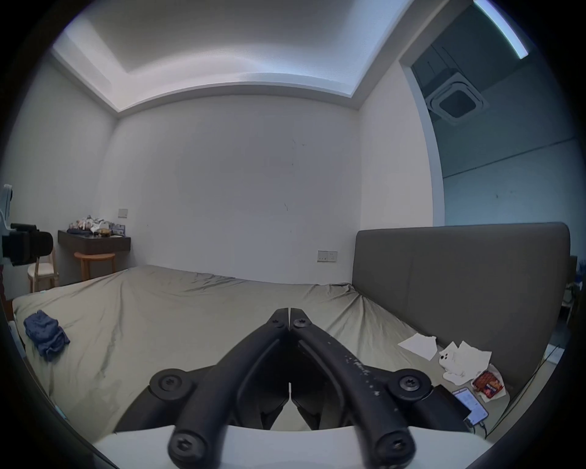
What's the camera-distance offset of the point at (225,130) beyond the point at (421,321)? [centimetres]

around 80 centimeters

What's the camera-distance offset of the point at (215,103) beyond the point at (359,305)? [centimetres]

around 38 centimeters

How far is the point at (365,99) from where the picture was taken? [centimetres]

around 133 centimeters

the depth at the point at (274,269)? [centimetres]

around 143 centimeters

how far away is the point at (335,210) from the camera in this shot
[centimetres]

around 149 centimeters

